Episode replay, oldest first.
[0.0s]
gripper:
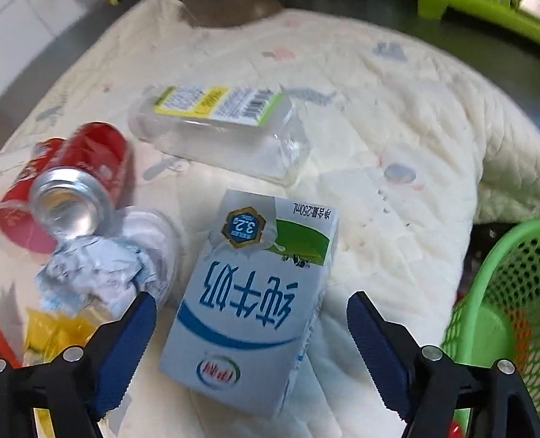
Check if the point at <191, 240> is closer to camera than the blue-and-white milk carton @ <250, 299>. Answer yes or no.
No.
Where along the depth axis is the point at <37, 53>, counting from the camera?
Looks like 0.278 metres.
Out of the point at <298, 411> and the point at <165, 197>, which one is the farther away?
Farther: the point at <165, 197>
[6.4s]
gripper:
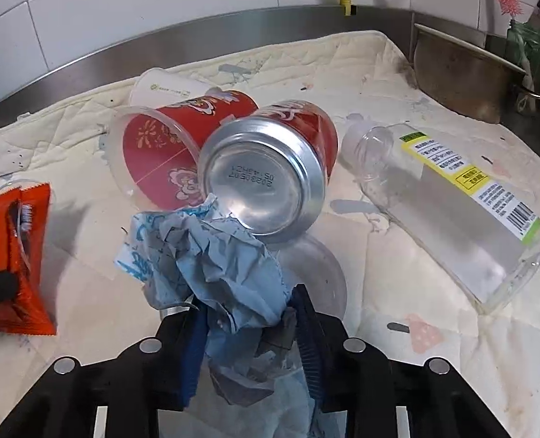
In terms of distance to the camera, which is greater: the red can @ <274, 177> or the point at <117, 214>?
That's the point at <117, 214>.
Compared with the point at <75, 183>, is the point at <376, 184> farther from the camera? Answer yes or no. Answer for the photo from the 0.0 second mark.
Yes.
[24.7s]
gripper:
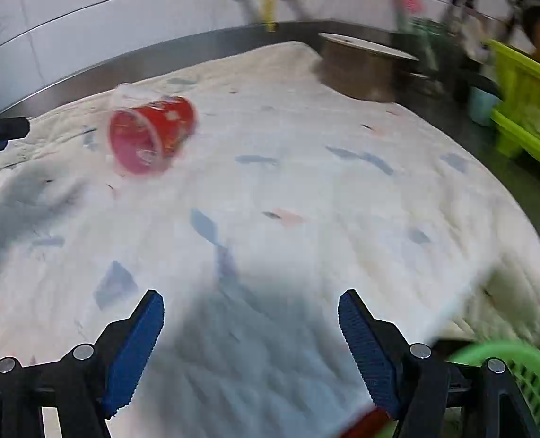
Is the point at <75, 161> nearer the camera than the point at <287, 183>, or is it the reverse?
The point at <287, 183>.
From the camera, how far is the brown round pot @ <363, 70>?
About 0.427 metres.
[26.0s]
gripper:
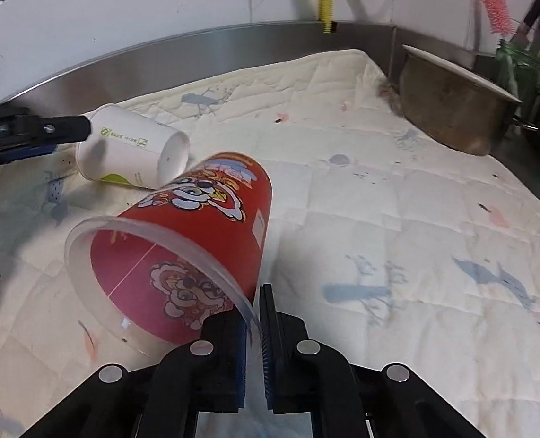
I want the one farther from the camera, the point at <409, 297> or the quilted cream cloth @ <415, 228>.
The quilted cream cloth @ <415, 228> lies farther out.
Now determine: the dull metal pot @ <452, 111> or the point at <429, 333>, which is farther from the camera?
The more distant is the dull metal pot @ <452, 111>.
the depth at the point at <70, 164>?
0.246 metres, roughly.
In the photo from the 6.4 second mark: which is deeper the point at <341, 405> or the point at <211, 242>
The more distant is the point at <211, 242>.
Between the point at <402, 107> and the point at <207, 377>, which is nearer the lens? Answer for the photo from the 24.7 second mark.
The point at <207, 377> is nearer the lens.
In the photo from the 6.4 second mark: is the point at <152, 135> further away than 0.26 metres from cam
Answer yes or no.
No.
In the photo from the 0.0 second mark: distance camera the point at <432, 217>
About 0.173 metres from the camera.
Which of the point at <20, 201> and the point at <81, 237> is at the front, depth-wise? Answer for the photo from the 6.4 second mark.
Should be the point at <20, 201>.
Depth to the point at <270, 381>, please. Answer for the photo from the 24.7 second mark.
Looks like 0.160 metres.
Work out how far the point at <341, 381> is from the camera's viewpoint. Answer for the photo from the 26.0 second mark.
Maybe 0.065 metres.
